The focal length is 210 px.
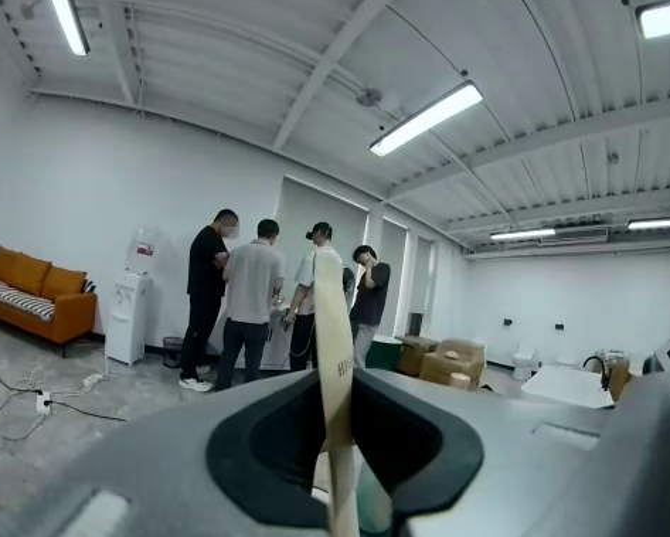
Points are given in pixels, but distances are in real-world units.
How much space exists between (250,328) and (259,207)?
1.618 metres

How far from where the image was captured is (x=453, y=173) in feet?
7.621

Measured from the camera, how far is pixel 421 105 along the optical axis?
166.5 centimetres

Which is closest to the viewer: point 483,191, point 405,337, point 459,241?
point 483,191

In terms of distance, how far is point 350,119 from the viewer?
2.059 metres

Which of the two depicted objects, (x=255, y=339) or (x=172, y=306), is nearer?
(x=255, y=339)

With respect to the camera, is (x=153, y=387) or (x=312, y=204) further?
(x=312, y=204)

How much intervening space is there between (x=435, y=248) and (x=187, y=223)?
4.580 m

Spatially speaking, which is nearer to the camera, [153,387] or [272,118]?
[153,387]

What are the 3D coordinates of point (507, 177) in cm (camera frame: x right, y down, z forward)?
(233.3, -122.3, 228.2)

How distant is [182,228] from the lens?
2113 mm

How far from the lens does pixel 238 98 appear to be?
73.71 inches

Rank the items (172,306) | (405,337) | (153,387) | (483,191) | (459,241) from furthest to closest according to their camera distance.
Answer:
(459,241) > (405,337) > (483,191) > (172,306) > (153,387)

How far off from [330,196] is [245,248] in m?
1.932

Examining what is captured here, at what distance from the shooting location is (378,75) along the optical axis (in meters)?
1.447

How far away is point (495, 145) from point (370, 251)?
1.899m

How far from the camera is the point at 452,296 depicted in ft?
15.304

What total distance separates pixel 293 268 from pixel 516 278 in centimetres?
460.4

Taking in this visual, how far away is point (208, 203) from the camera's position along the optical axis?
227.1 cm

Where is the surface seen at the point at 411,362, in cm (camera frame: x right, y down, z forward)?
(113.4, 139.9, 294.1)

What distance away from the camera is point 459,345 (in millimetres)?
2697

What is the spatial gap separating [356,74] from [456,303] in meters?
4.997

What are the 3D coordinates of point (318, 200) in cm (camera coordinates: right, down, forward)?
(-25.6, -102.0, 310.9)
